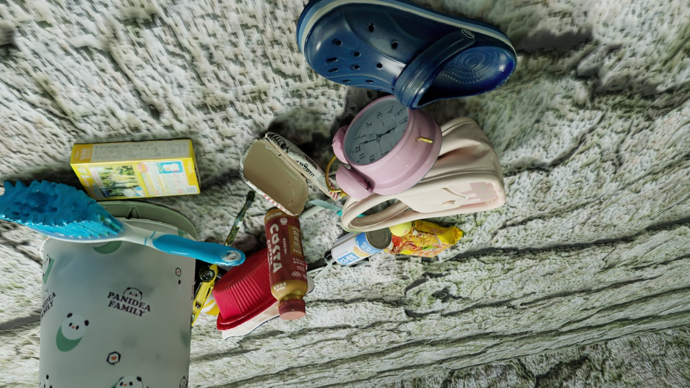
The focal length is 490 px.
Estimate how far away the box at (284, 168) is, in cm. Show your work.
Endpoints: (264, 133), (340, 198)
Real size ~ 13.3 cm
Size in the image = sqrt((340 - 264)**2 + (198 - 133)**2) = 100 px
Depth = focal length * real size / size in the image = 490 * 13.3 / 100 = 65.2 cm
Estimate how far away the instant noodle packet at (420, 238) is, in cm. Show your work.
Endpoints: (389, 229), (463, 235)
Real size ~ 14.4 cm
Size in the image = sqrt((463 - 389)**2 + (235 - 229)**2) = 74 px
Depth = focal length * real size / size in the image = 490 * 14.4 / 74 = 95.4 cm
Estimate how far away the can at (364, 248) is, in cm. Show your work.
Endpoints: (331, 256), (389, 230)
Real size ~ 11.4 cm
Size in the image = sqrt((389 - 331)**2 + (256 - 230)**2) = 64 px
Depth = focal length * real size / size in the image = 490 * 11.4 / 64 = 87.3 cm
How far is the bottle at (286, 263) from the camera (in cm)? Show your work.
Endpoints: (281, 209), (290, 319)
Real size ~ 17.4 cm
Size in the image = sqrt((290 - 281)**2 + (319 - 209)**2) = 110 px
Depth = focal length * real size / size in the image = 490 * 17.4 / 110 = 77.5 cm
